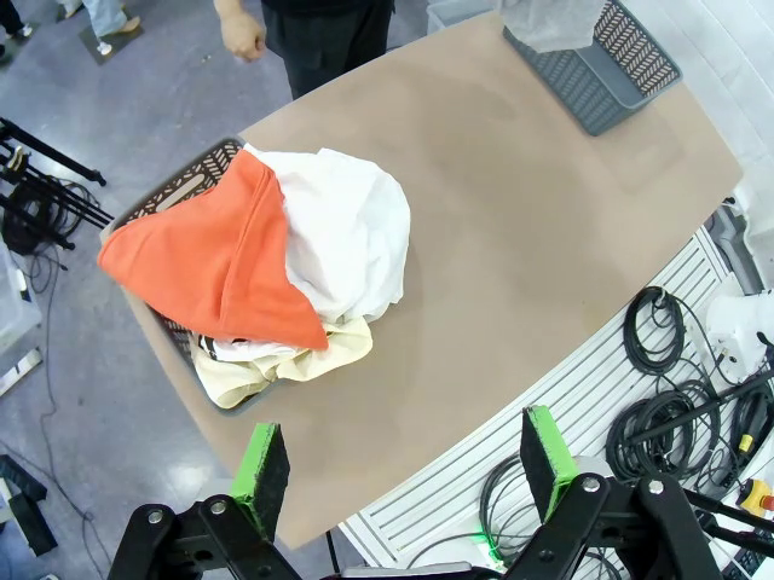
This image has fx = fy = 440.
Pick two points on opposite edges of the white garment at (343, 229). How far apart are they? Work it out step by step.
Real size ≈ 22.1 cm
Endpoints: (318, 153), (374, 319)
Size in the image = sqrt((374 - 318)^2 + (319 - 153)^2) = 175 px
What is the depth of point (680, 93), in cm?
75.3
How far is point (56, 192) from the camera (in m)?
1.05
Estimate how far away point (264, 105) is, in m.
1.60
